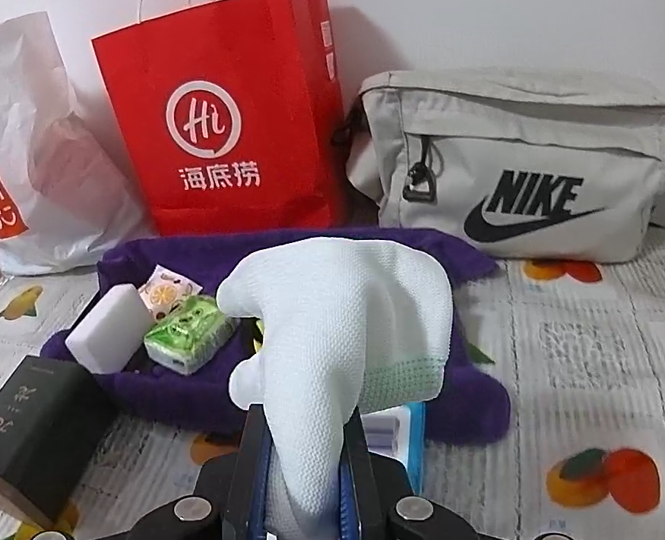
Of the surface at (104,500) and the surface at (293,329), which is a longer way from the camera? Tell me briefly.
I think the surface at (104,500).
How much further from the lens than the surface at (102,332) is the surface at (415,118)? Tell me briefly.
Estimated 6.3 cm.
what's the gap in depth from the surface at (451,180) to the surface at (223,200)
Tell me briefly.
Just about 7.8 cm.
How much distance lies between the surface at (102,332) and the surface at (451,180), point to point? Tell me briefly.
About 34.1 cm, straight-line.
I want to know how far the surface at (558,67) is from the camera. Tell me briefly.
About 46.9 cm.
